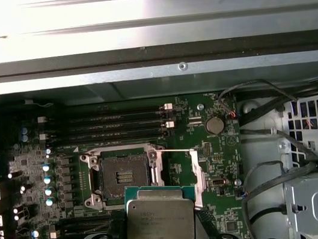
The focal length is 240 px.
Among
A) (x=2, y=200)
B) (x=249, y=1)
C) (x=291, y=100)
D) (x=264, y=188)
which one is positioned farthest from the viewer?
(x=249, y=1)

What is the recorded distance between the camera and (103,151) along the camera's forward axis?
28.3 cm

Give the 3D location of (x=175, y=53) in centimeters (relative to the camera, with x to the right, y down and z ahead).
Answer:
(1.0, -3.8, 14.1)

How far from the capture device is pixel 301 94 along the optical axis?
0.27 metres

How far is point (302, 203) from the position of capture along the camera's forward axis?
20.7 cm

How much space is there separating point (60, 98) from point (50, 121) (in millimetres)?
42

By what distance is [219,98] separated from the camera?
0.28m

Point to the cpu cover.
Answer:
(197, 183)

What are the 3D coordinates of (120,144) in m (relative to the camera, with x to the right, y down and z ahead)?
(-0.047, 0.031, 0.285)

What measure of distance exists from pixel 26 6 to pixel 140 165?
252 mm

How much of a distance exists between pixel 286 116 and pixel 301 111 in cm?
2.9

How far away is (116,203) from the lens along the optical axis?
28.0 cm

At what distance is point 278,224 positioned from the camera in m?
0.29

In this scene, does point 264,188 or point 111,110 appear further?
point 111,110

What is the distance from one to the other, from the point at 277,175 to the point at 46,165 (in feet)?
0.93

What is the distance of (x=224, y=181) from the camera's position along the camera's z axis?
0.900ft

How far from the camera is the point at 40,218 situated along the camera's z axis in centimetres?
27.8

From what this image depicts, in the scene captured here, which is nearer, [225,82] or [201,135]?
[225,82]
